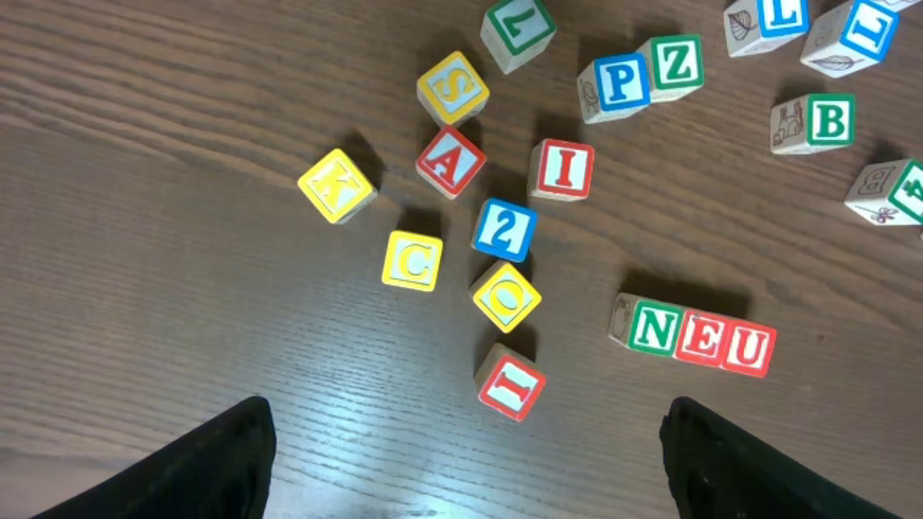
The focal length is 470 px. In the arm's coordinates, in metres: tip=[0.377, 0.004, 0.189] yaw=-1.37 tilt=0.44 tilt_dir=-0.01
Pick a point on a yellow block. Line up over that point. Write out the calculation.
Yellow block: pixel (414, 250)
Spot straight below the gripper: (432, 304)
Error right in the image: about -0.010 m
Error up in the image: about 0.034 m
Image right, in the arm's axes = (cos(yaw), sin(yaw)) = (cos(-1.37), sin(-1.37)) = (0.199, -0.980)
Image up, in the arm's axes = (-sin(yaw), cos(yaw)) = (0.980, 0.199)
Move = error right * image right + error up * image up = -0.010 * (0.199, -0.980) + 0.034 * (0.980, 0.199) = (0.031, 0.017) m
Goal = tip + move = (0.377, 0.004) + (0.031, 0.017) = (0.408, 0.021) m
Length of the move = sqrt(0.031^2 + 0.017^2) = 0.035 m
Lined up to begin with (within 0.02 m)? 0.035 >= 0.02, so no
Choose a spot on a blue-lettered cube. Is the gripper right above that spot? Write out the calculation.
Blue-lettered cube: pixel (613, 85)
Spot straight below the gripper: (432, 304)
Error right in the image: about 0.100 m
Error up in the image: about 0.127 m
Image right, in the arm's axes = (cos(yaw), sin(yaw)) = (cos(-1.37), sin(-1.37)) = (0.199, -0.980)
Image up, in the arm's axes = (-sin(yaw), cos(yaw)) = (0.980, 0.199)
Move = error right * image right + error up * image up = 0.100 * (0.199, -0.980) + 0.127 * (0.980, 0.199) = (0.144, -0.073) m
Goal = tip + move = (0.377, 0.004) + (0.144, -0.073) = (0.521, -0.069) m
Length of the move = sqrt(0.144^2 + (-0.073)^2) = 0.161 m
Lined up (within 0.02 m)? 0.161 >= 0.02, so no
